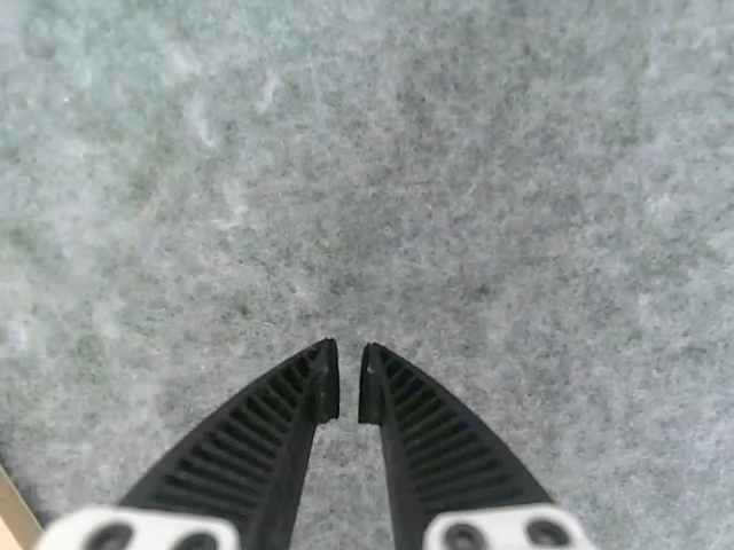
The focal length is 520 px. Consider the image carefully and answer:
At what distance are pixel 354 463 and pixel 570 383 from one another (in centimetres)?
6.6

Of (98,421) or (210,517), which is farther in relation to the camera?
(98,421)

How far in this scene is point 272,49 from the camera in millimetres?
138

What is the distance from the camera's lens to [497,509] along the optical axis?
0.08 m

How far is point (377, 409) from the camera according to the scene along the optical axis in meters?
0.11

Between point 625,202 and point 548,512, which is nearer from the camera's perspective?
point 548,512

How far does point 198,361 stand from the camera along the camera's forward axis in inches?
5.83

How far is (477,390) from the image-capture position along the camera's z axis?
0.15 m

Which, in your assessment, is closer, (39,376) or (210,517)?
(210,517)

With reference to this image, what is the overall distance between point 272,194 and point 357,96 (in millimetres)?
35

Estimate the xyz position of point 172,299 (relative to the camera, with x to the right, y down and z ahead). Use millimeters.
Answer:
(-53, 9, 146)

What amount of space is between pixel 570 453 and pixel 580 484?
0.01 meters

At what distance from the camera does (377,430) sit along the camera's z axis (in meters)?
0.15

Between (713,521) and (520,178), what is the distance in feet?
0.38

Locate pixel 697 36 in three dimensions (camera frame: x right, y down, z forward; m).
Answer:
(0.089, -0.062, 0.138)

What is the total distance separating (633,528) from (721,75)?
5.12 inches

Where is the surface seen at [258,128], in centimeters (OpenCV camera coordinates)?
(-2.8, -3.8, 14.0)

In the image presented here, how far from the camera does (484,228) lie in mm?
143

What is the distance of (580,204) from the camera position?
5.63 inches

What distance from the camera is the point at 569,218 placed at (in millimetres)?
143

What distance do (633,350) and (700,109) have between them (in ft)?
0.22
